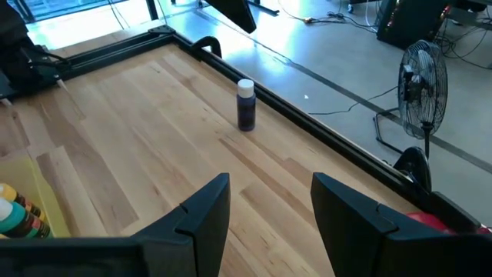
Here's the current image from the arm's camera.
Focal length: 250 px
Could you estimate how far the small dark paint bottle is from the fingertips of the gripper? ~32.7 cm
